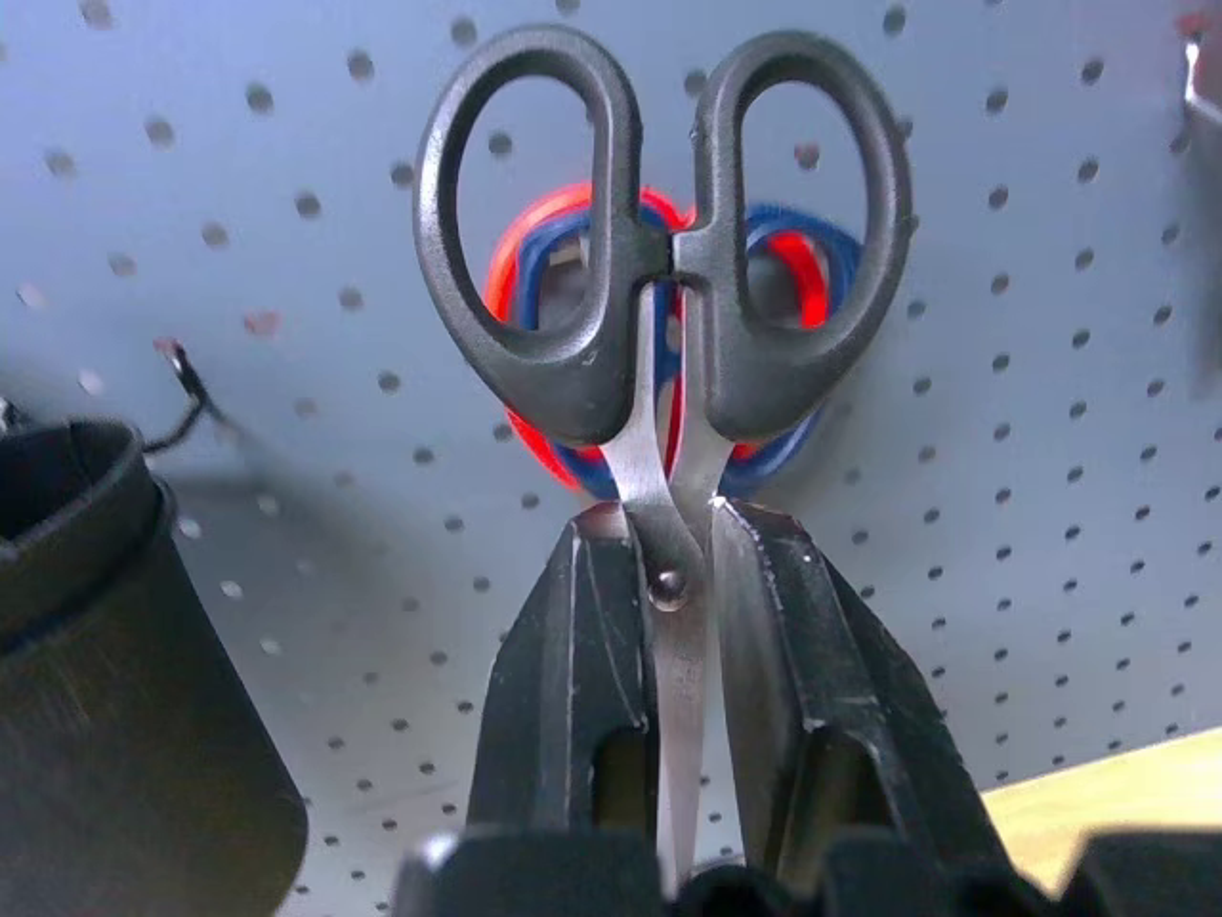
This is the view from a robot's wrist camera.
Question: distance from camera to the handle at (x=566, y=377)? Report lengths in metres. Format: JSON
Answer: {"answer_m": 0.091}

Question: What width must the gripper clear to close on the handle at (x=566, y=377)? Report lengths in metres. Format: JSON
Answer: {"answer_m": 0.027}

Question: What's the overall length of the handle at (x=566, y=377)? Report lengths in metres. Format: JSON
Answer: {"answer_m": 0.049}

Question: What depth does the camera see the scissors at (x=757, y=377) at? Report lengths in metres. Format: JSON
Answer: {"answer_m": 0.093}

